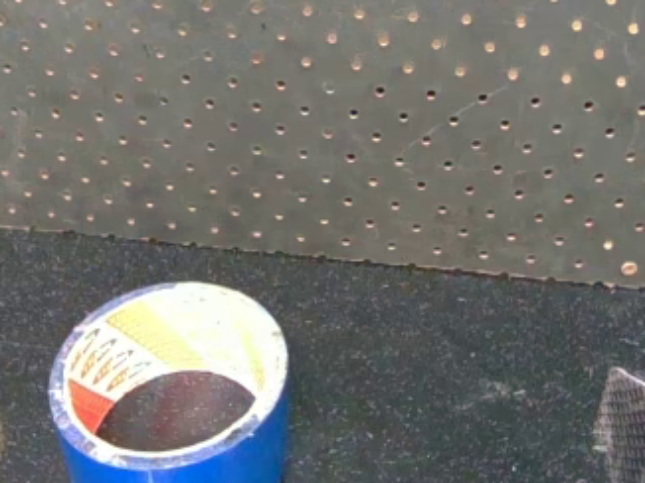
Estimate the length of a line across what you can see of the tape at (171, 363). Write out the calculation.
Physical span ~ 8.1 cm
Edges: (52, 412), (286, 405)
Apparent span = sqrt((286 - 52)**2 + (412 - 405)**2) = 234 px
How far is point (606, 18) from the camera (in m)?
0.302
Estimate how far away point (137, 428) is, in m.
0.275
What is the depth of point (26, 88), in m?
0.362
